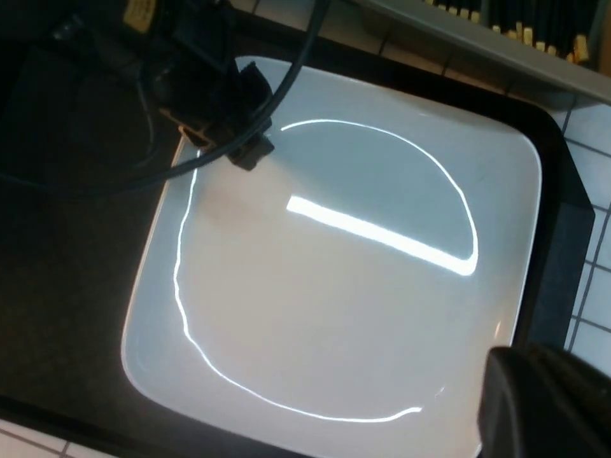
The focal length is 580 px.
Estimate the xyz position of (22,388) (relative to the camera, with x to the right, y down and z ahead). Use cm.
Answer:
(-17.6, 10.0, 36.3)

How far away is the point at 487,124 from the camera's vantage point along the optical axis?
39.4 cm

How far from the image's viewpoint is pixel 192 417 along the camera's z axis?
352 millimetres

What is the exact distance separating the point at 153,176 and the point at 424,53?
0.202 meters

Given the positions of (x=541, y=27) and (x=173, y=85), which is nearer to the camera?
(x=173, y=85)

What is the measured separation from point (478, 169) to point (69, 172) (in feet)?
0.902

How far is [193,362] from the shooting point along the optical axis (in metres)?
0.365

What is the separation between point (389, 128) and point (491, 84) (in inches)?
3.21

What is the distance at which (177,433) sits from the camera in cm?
36.3

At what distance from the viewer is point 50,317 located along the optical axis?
372mm

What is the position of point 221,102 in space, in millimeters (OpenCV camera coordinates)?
(-44, -66, 304)

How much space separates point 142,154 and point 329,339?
176mm

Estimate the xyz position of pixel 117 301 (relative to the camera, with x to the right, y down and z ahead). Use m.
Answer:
(-0.121, 0.047, 0.375)

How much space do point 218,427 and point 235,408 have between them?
1.5cm

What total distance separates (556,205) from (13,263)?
1.167ft

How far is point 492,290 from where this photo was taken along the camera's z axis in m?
0.380

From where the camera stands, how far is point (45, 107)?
39.7 centimetres

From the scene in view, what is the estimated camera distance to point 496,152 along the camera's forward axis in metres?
0.392

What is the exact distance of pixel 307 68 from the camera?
0.394 m

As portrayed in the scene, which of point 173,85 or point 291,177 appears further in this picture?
point 291,177
